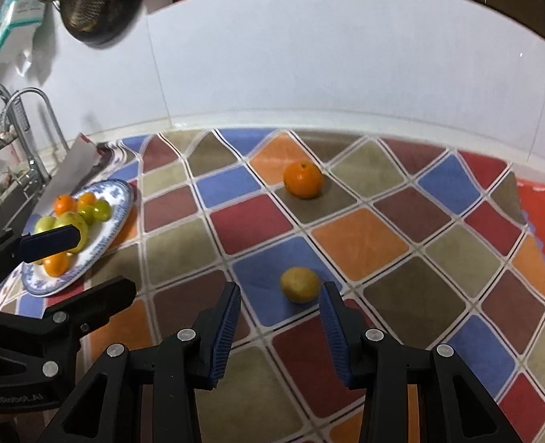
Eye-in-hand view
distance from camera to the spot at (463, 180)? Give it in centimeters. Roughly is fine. Roughly 24 centimeters.
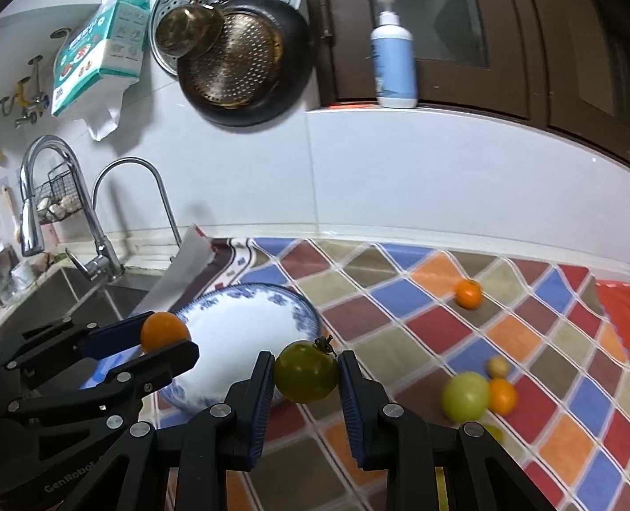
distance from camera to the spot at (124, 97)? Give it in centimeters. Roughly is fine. Roughly 40 centimeters.
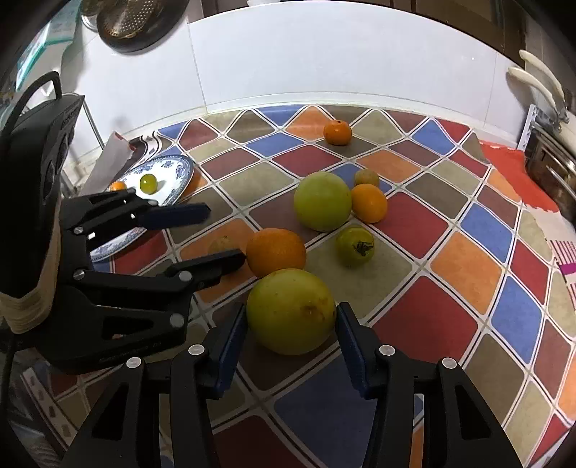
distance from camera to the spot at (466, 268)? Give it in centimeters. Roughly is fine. Roughly 15 centimeters.
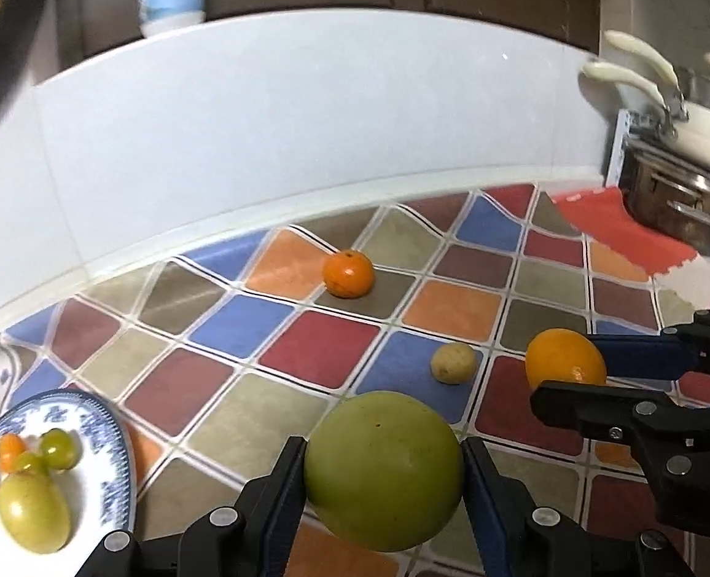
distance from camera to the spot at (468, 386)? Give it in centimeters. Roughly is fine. Roughly 22 centimeters.
